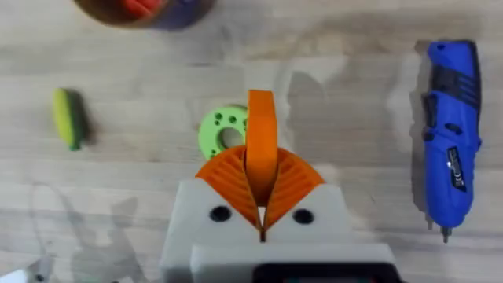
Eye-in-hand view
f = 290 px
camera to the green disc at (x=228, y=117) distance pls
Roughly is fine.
Approximately 37 cm.
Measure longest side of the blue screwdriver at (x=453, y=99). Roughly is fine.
Approximately 20 cm.
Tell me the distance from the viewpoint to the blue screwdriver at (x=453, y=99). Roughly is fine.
Approximately 30 cm.
